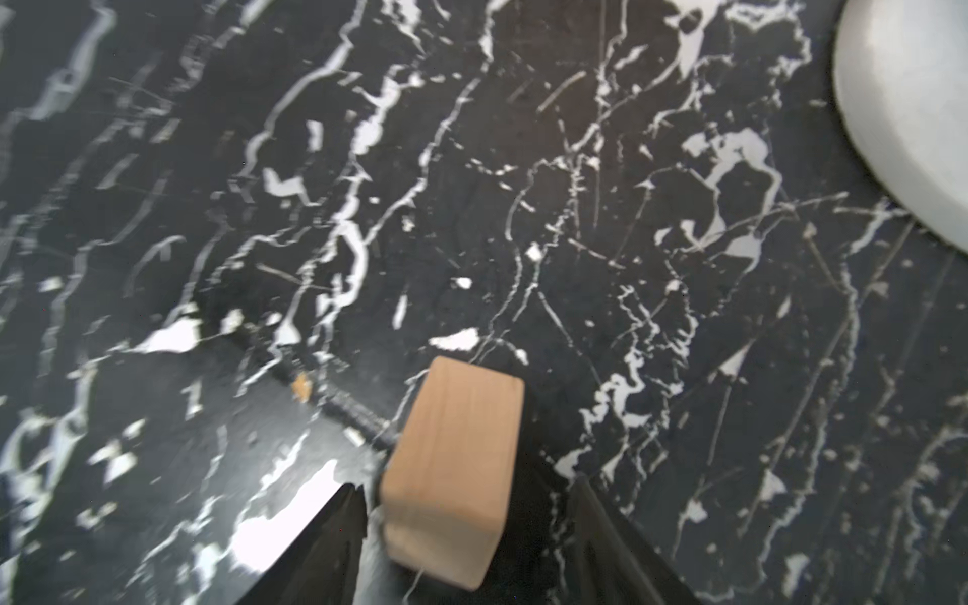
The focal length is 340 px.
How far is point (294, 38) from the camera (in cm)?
13.1
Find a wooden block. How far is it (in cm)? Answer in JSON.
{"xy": [445, 488], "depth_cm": 7.4}
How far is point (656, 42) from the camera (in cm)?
11.9
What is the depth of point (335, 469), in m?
0.11
